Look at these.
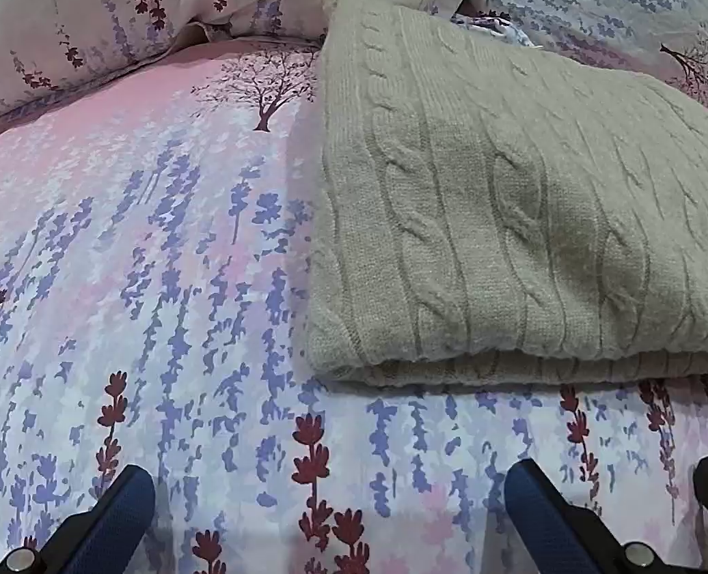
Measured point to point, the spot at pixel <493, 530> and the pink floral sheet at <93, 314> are 15.1 cm apart.
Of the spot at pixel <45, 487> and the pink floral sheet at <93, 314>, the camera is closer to the spot at pixel <45, 487>.
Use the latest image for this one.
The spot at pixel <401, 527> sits 9.5 cm from the camera.
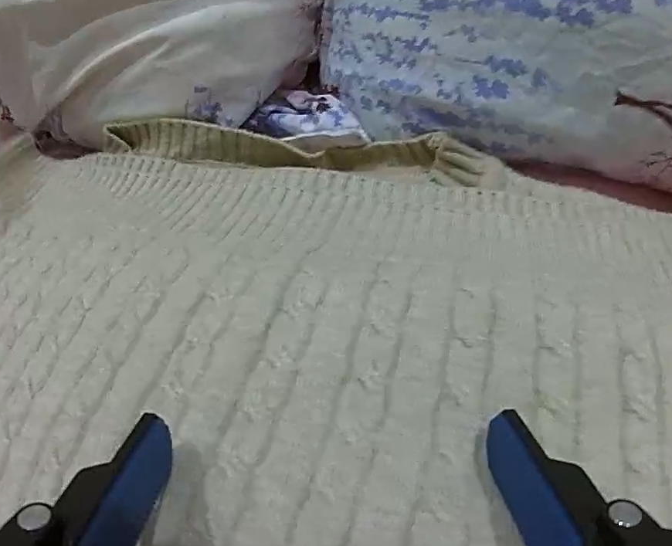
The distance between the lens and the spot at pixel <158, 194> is 20.7 cm.
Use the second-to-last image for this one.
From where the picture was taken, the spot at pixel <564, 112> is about 12.7 cm away.
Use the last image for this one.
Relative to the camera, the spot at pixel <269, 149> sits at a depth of 23.4 cm.
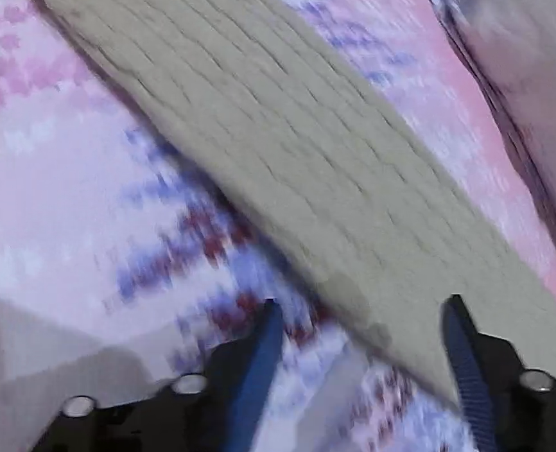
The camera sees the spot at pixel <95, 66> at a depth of 10.9 cm.
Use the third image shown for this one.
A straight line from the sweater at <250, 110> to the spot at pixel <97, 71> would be 5.4 cm long.
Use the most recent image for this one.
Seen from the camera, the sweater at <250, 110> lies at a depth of 12.8 cm.
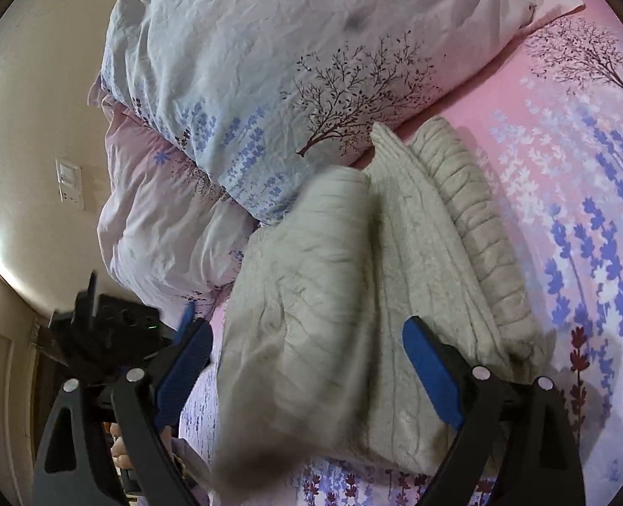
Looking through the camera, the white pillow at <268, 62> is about 15.3 cm away.
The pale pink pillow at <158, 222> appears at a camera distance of 34.0 cm.
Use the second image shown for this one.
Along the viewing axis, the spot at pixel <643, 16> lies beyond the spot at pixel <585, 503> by 7.4 cm.
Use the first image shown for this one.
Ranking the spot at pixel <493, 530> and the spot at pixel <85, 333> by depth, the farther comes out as the spot at pixel <85, 333>.
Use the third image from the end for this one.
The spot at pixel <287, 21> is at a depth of 23.1 cm.
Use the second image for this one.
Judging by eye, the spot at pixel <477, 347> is 13.2 cm from the camera.
